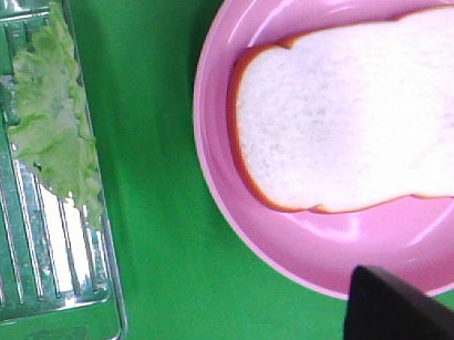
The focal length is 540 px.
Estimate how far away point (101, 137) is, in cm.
31.9
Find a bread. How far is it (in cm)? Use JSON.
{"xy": [350, 115], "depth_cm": 29.6}
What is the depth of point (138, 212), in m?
0.324
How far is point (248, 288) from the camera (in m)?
0.331
